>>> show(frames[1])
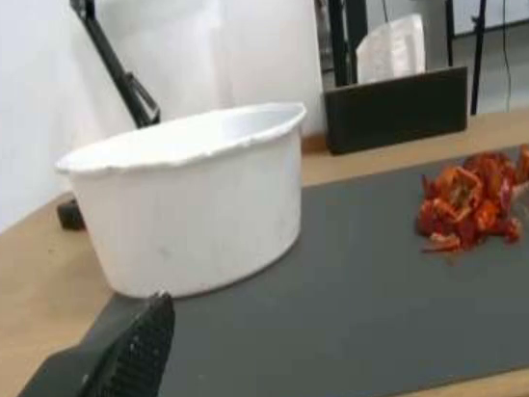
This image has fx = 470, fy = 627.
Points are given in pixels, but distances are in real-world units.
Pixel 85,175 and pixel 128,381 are two hundred ninety-eight millimetres apart.
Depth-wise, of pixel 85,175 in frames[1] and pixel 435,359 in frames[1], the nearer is pixel 435,359 in frames[1].
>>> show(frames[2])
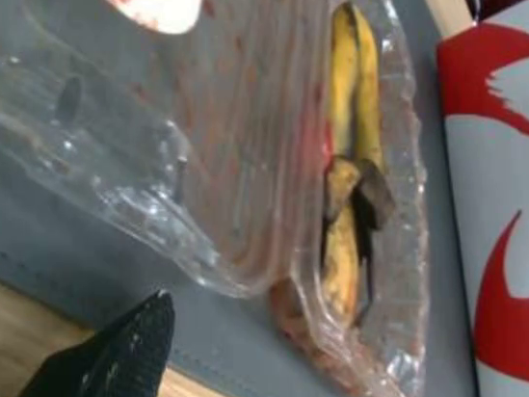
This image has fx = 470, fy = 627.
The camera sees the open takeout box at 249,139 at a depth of one hundred fifty-five millimetres.
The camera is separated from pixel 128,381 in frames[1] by ninety-eight millimetres.
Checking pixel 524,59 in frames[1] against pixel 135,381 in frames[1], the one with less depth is pixel 135,381 in frames[1].
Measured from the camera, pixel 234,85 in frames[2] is one hundred fifty-seven millimetres away.
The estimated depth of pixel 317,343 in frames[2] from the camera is one hundred forty-five millimetres.
